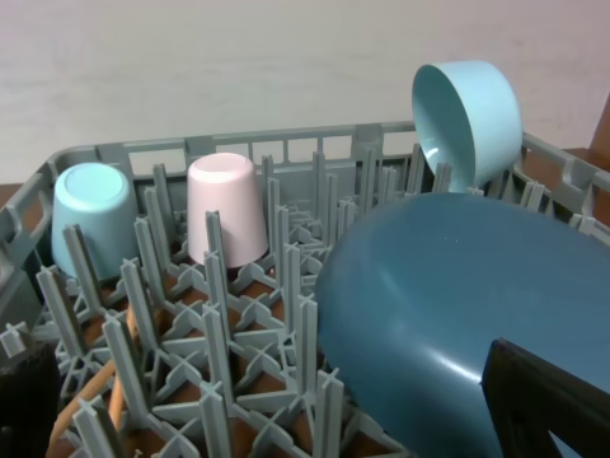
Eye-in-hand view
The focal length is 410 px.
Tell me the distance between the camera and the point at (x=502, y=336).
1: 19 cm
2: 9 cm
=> 1
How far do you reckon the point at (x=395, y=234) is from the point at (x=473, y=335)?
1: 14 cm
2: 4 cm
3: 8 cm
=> 3
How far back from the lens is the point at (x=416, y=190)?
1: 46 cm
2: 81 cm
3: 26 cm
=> 1
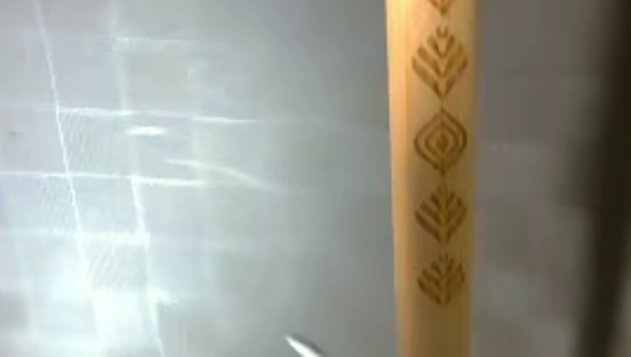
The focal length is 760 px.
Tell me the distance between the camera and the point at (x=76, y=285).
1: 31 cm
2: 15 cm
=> 2
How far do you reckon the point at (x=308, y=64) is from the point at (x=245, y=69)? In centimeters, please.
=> 1 cm
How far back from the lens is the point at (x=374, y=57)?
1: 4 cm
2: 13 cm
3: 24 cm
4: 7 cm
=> 2
